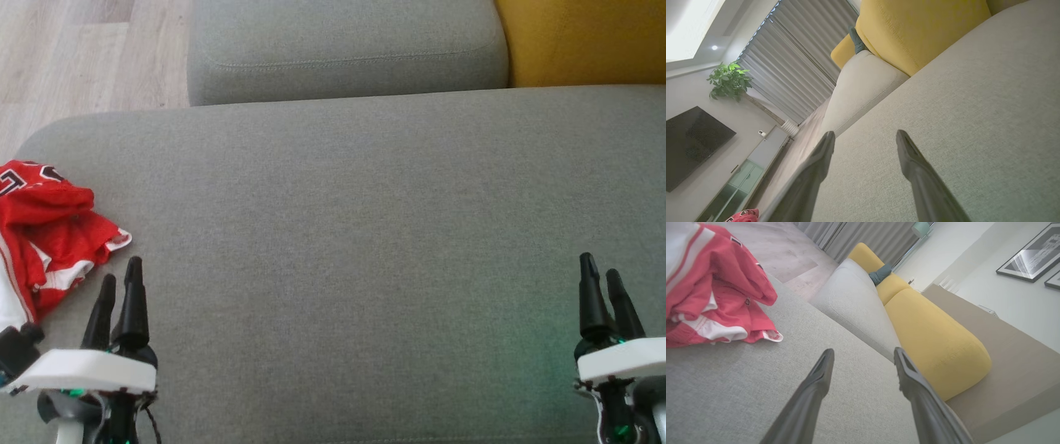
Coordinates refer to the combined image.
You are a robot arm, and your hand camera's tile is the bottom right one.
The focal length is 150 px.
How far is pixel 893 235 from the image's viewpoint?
323.2 centimetres

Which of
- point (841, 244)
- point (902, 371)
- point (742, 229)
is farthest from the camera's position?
point (841, 244)

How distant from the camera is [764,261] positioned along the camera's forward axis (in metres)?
1.168

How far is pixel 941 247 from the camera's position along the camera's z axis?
223.4 cm

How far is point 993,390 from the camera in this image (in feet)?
2.441

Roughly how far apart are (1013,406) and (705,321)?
1041mm

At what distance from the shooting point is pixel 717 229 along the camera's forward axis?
0.182 metres

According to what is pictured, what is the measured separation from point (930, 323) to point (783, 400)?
0.940 meters

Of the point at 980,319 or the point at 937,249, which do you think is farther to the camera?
the point at 937,249

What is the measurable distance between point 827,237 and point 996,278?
10.217ft

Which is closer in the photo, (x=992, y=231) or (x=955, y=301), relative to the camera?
(x=955, y=301)

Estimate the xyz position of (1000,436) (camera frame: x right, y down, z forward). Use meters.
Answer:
(0.685, 0.481, 0.708)

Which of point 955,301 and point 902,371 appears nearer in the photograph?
point 902,371

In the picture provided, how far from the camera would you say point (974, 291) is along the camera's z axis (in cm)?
162.6

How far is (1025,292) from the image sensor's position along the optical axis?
1.180m

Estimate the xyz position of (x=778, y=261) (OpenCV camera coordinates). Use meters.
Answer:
(-0.770, -0.713, 1.343)

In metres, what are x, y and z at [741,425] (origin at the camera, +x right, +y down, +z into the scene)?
(-0.126, 0.089, 0.149)

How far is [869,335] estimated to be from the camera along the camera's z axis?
694 millimetres

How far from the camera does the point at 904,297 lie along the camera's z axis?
146.4 cm

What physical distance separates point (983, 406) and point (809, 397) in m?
0.981

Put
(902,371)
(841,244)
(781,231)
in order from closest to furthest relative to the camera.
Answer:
(902,371) → (781,231) → (841,244)

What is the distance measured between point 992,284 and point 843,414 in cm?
196.1

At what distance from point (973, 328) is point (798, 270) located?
164.5 cm
